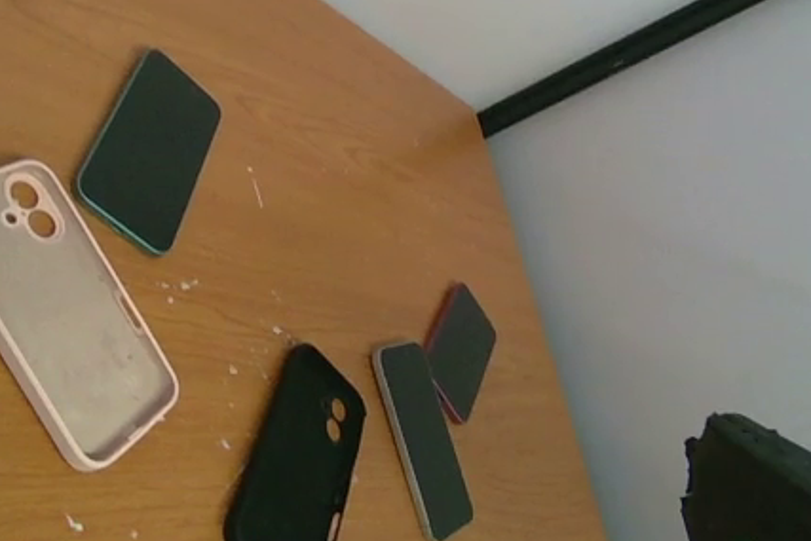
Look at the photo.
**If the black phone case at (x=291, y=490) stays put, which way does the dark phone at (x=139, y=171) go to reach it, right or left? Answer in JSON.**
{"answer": "right"}

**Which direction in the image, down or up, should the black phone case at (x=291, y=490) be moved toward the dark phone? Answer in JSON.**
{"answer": "up"}

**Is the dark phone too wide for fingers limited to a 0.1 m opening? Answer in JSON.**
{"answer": false}

